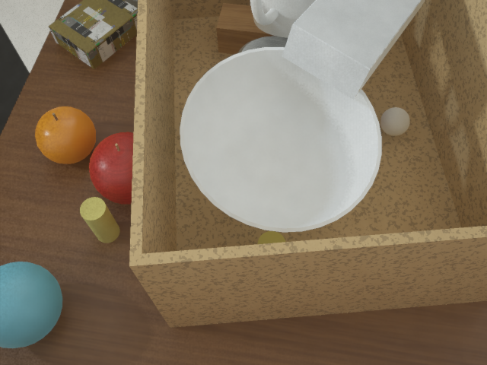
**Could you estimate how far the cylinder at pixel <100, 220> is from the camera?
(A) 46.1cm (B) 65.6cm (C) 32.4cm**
A

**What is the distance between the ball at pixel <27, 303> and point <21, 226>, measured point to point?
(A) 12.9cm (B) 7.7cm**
A

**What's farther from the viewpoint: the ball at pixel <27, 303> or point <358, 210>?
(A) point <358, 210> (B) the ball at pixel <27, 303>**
A

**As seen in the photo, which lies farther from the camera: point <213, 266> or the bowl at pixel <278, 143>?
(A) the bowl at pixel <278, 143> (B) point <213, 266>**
A

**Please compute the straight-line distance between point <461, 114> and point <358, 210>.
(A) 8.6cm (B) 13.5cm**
B

